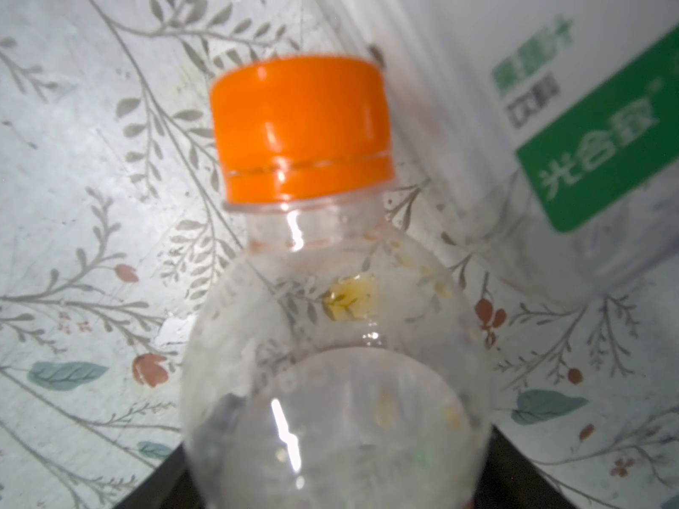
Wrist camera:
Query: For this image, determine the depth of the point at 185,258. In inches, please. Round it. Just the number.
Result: 3
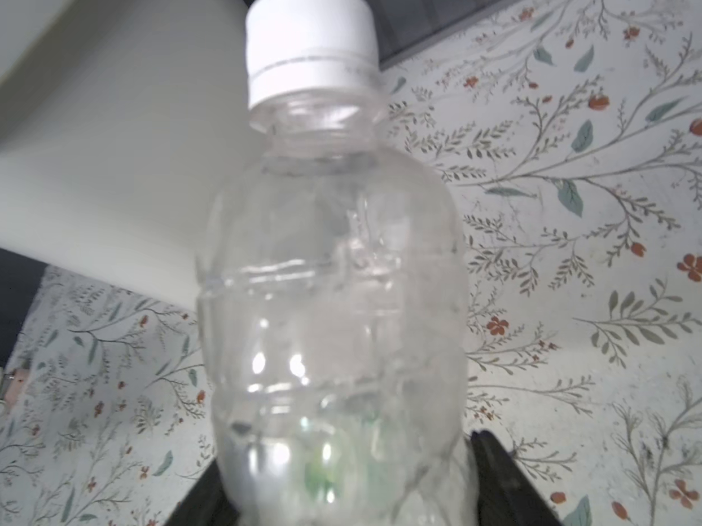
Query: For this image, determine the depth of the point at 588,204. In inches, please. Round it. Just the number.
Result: 11
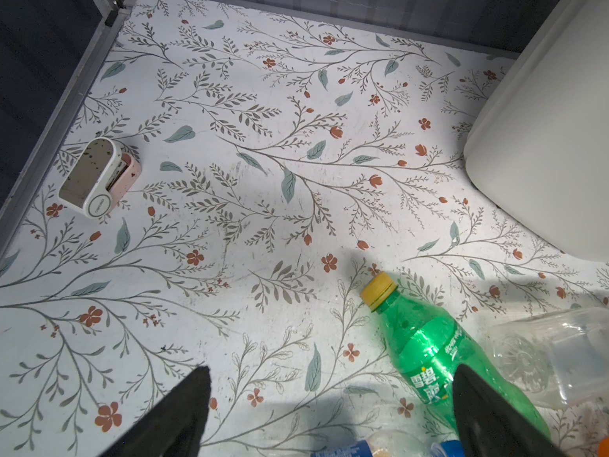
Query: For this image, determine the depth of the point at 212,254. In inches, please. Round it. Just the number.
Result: 10
